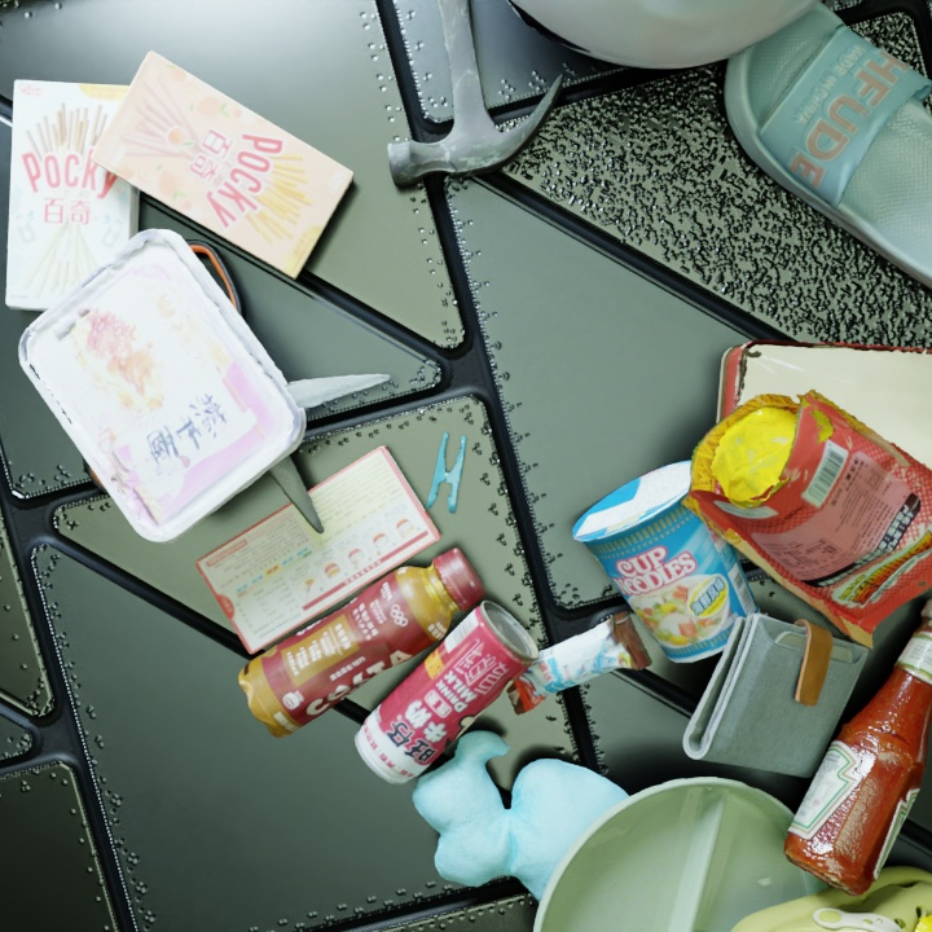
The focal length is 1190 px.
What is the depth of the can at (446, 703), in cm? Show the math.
Edges: (517, 620), (369, 769)
True span: about 14.3 cm
Apparent span = sqrt((517 - 369)^2 + (769 - 620)^2) = 210 px
Distance = focal length * true span / apparent span = 1190 * 14.3 / 210 = 81.0 cm
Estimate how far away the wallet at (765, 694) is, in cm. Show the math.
Edges: (808, 625), (742, 768)
True span: about 10.4 cm
Apparent span = sqrt((808 - 742)^2 + (768 - 625)^2) = 157 px
Distance = focal length * true span / apparent span = 1190 * 10.4 / 157 = 78.8 cm
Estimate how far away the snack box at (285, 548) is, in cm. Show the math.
Edges: (221, 610), (413, 489)
True span: about 15.8 cm
Apparent span = sqrt((413 - 221)^2 + (610 - 489)^2) = 227 px
Distance = focal length * true span / apparent span = 1190 * 15.8 / 227 = 82.8 cm
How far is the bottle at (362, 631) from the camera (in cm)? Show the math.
Edges: (250, 710), (474, 569)
True span: about 18.2 cm
Apparent span = sqrt((474 - 250)^2 + (710 - 569)^2) = 265 px
Distance = focal length * true span / apparent span = 1190 * 18.2 / 265 = 81.7 cm
